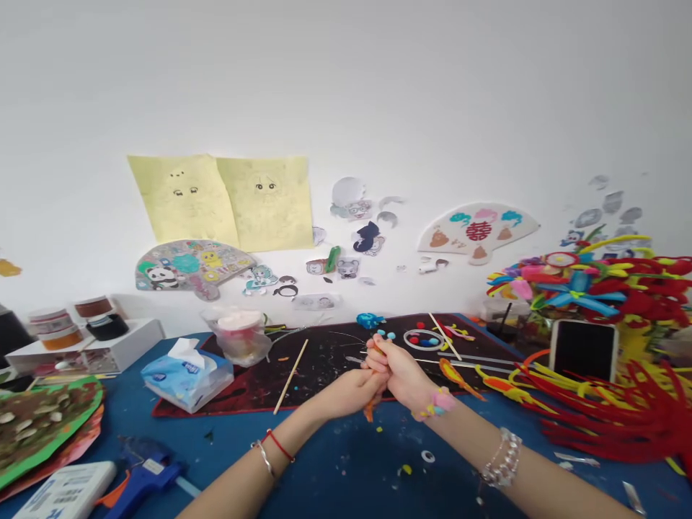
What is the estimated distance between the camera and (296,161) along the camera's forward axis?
54.7 cm

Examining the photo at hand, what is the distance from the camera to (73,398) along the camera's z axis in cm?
33.5

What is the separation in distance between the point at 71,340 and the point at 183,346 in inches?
14.23

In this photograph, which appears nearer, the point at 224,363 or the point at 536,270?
the point at 224,363

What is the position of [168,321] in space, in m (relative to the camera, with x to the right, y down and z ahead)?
(-0.533, 0.247, 0.602)

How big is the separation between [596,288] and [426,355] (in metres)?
0.33

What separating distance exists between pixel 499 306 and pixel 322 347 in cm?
48.0

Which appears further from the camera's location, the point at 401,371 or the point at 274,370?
the point at 274,370

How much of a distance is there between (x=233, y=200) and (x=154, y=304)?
0.47 m

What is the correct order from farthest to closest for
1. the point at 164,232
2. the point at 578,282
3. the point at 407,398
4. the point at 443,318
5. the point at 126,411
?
the point at 443,318
the point at 164,232
the point at 578,282
the point at 126,411
the point at 407,398

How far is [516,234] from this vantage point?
2.376 ft

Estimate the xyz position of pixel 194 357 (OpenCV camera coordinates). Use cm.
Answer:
(-27.0, 23.1, 36.0)

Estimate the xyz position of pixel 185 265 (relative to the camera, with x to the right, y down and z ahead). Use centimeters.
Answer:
(-43.6, 2.0, 55.8)

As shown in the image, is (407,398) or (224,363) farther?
(224,363)

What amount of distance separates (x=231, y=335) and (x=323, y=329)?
0.916 feet

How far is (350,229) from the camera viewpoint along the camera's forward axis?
61.4cm

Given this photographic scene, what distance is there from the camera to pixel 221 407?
352 mm

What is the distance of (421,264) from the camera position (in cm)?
69.3

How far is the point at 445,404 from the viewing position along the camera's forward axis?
0.845 ft

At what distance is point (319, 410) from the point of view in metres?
0.27

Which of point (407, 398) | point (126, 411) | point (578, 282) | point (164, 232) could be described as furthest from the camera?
point (164, 232)

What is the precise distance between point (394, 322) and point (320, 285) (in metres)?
0.25

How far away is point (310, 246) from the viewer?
0.61 meters
